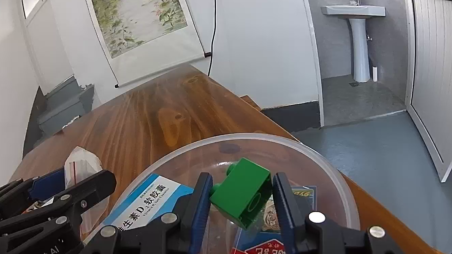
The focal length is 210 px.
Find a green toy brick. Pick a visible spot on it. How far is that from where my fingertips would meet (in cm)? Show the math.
Where the fingertips would meet: at (242, 183), depth: about 12.9 cm
Green toy brick: at (244, 192), depth: about 10.3 cm
Forward = object depth - fingertip depth = 10.3 - 12.9 = -2.6 cm
Right of the fingertips: about 0.1 cm
Down from the fingertips: about -0.2 cm
Total distance = sqrt(forward^2 + right^2 + down^2) = sqrt((-2.6)^2 + 0.1^2 + (-0.2)^2) = 2.6 cm
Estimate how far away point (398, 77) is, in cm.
138.3
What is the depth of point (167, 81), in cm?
67.9
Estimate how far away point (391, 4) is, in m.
1.122
